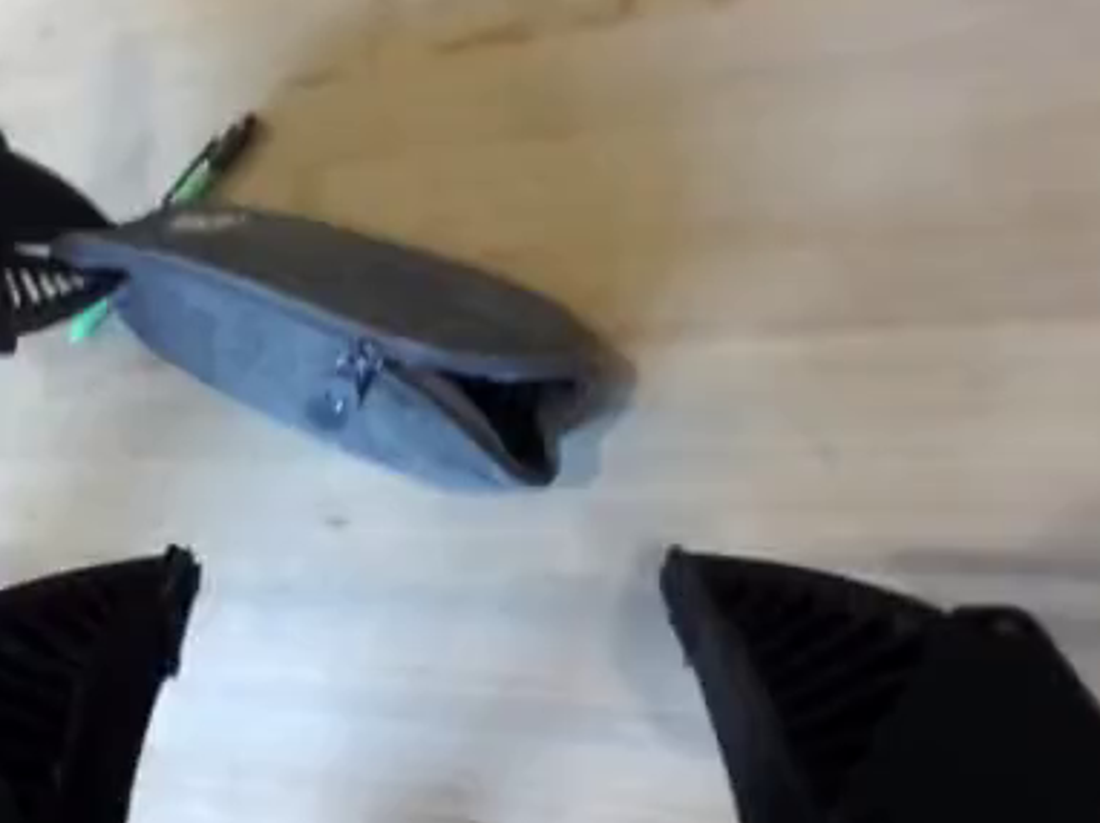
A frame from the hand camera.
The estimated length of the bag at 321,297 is 216 mm.
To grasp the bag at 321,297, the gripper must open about 83 mm.
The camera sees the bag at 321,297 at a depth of 384 mm.
